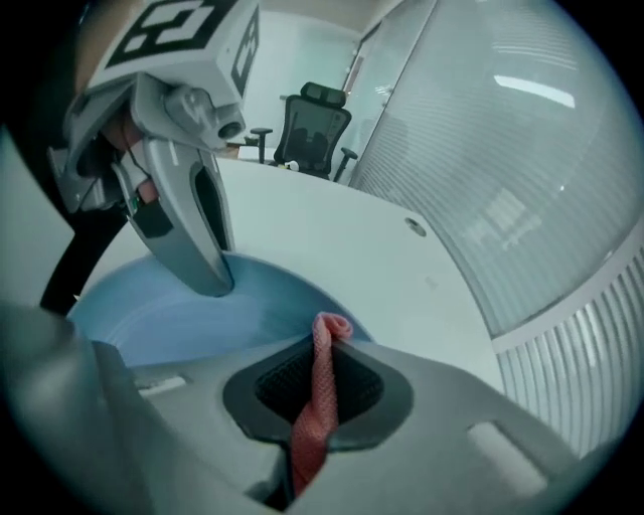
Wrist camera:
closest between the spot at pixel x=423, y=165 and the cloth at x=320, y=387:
the cloth at x=320, y=387
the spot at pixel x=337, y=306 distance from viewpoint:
10.0 centimeters
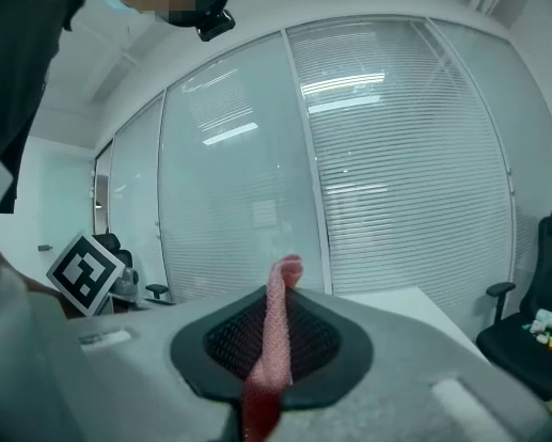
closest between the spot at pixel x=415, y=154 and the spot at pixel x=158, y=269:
the spot at pixel x=415, y=154
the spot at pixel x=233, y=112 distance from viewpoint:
80.7 centimeters
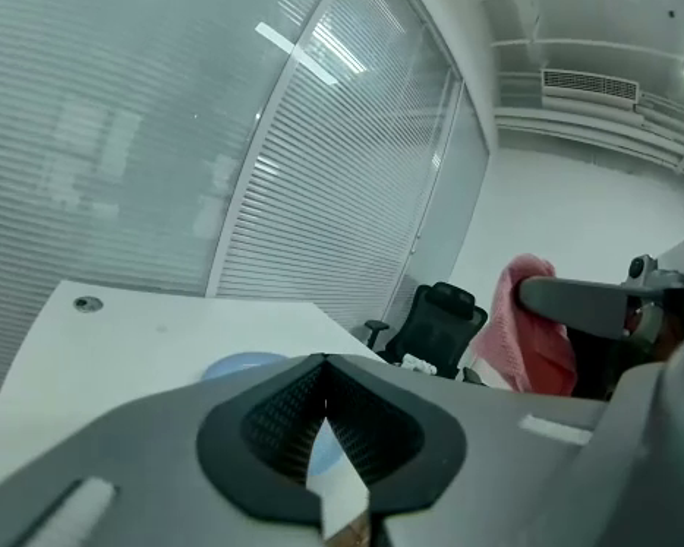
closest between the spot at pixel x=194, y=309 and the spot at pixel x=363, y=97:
the spot at pixel x=194, y=309
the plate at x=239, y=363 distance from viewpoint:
37.1 centimeters
